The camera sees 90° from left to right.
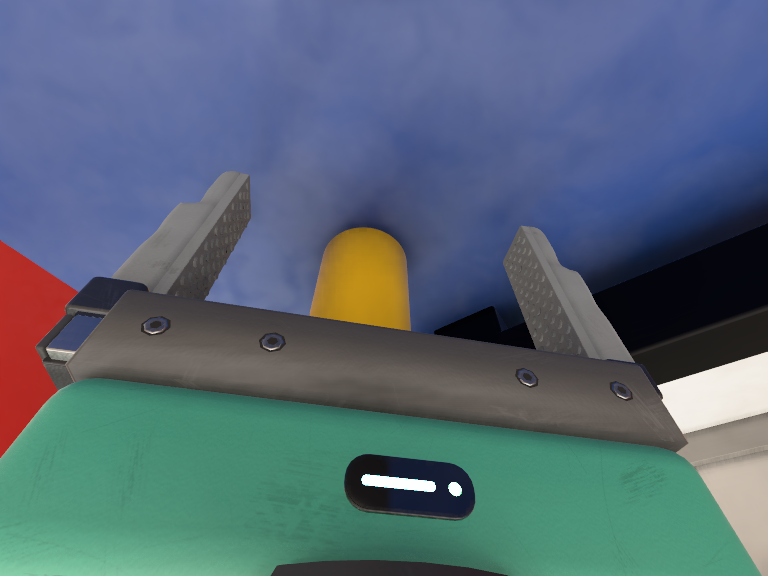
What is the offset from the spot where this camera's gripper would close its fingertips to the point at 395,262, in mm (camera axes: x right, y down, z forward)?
(5, 16, 14)

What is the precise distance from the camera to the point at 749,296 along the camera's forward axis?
0.490 feet

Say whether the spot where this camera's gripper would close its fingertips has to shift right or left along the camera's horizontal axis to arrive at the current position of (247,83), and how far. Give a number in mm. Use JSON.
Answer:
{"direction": "left", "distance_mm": 54}

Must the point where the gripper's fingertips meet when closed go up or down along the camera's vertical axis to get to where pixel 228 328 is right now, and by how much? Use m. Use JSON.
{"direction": "down", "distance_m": 0.036}

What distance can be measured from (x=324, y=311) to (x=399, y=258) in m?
0.052

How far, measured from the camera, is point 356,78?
15.0cm

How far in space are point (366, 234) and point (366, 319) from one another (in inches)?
2.27

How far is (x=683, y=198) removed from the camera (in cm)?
18.0

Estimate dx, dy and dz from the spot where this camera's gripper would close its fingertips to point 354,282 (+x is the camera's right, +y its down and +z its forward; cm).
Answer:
(-1.3, 2.6, -0.7)

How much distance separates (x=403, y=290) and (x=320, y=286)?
3.6cm

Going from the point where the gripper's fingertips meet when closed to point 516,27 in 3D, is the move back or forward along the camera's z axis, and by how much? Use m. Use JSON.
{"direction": "back", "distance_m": 0.023}

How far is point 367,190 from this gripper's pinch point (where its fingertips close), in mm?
26

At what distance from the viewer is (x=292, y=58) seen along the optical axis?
14.6 cm

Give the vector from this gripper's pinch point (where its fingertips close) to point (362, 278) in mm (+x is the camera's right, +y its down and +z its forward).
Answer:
(-10, 24, -5)

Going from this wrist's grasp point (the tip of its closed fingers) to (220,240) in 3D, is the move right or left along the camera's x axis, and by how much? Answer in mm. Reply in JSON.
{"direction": "left", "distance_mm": 54}

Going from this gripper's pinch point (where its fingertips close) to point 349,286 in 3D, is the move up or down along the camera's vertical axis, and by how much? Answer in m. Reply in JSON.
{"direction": "down", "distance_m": 0.027}

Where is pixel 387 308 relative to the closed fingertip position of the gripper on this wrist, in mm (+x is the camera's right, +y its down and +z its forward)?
(1, 36, -14)

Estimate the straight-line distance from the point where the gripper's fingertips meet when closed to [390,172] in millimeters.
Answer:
27

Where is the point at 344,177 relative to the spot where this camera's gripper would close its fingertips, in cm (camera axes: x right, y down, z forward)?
(-1.9, -2.2, 1.3)

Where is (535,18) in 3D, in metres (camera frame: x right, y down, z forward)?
(0.054, -0.096, 0.137)
